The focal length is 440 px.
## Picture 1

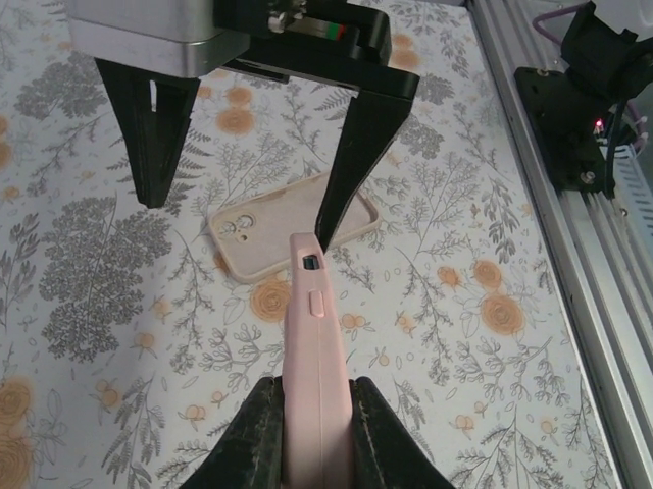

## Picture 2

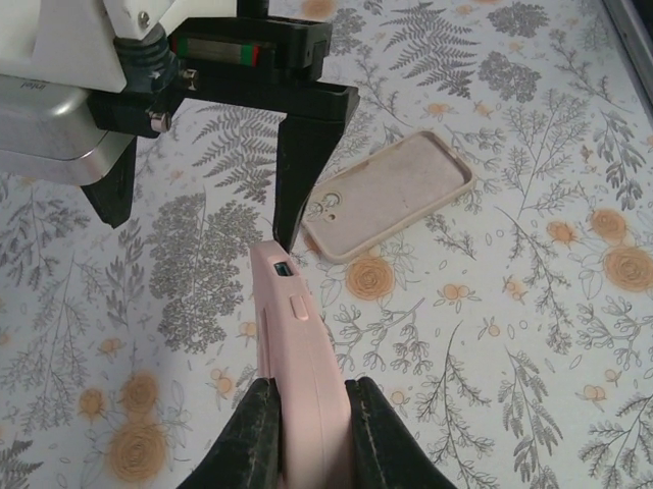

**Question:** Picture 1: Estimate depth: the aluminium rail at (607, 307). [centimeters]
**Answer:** 41.9 cm

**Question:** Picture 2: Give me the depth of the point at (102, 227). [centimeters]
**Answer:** 40.9 cm

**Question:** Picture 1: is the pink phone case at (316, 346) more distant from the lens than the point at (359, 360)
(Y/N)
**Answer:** N

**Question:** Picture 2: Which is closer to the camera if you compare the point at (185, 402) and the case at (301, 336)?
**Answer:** the case at (301, 336)

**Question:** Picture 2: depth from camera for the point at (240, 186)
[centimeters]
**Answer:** 41.7 cm

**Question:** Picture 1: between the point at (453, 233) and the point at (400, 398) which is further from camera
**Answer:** the point at (453, 233)

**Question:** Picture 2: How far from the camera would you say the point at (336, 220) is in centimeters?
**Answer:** 39.0 cm

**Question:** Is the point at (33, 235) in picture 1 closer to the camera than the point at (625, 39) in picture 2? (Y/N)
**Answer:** Y

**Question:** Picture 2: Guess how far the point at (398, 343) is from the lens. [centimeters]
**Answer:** 34.0 cm

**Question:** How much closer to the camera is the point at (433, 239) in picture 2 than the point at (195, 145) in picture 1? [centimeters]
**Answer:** 6.8 cm

